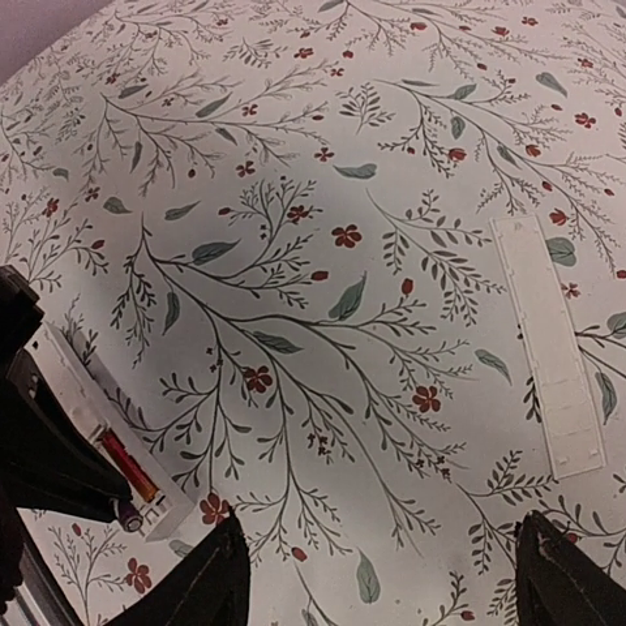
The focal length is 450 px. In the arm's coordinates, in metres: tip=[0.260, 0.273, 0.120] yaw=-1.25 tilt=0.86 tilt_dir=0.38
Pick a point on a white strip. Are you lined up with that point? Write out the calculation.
White strip: at (569, 410)
Going straight down, the gripper lands at: (396, 515)
Offset right in the image ≈ 0.090 m
Offset up in the image ≈ 0.045 m
Image right, in the arm's axes = (cos(yaw), sin(yaw)) = (cos(-1.25), sin(-1.25)) = (0.315, -0.949)
Image up, in the arm's axes = (-sin(yaw), cos(yaw)) = (0.949, 0.315)
Move = offset right × image right + offset up × image up = 0.090 × (0.315, -0.949) + 0.045 × (0.949, 0.315) = (0.071, -0.071) m
Target = tip + move = (0.260, 0.273) + (0.071, -0.071) = (0.331, 0.202) m
Length of the move = √(0.071² + (-0.071)²) = 0.100 m
Lined up (within 0.02 m)? 0.100 ≥ 0.02, so no
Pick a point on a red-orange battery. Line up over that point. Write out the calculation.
Red-orange battery: at (128, 466)
Going straight down, the gripper lands at: (396, 515)
Offset right in the image ≈ -0.131 m
Offset up in the image ≈ 0.017 m
Image right, in the arm's axes = (cos(yaw), sin(yaw)) = (cos(-1.25), sin(-1.25)) = (0.315, -0.949)
Image up, in the arm's axes = (-sin(yaw), cos(yaw)) = (0.949, 0.315)
Move = offset right × image right + offset up × image up = -0.131 × (0.315, -0.949) + 0.017 × (0.949, 0.315) = (-0.025, 0.130) m
Target = tip + move = (0.260, 0.273) + (-0.025, 0.130) = (0.235, 0.403) m
Length of the move = √((-0.025)² + 0.130²) = 0.132 m
Lined up to begin with (within 0.02 m)? 0.132 ≥ 0.02, so no
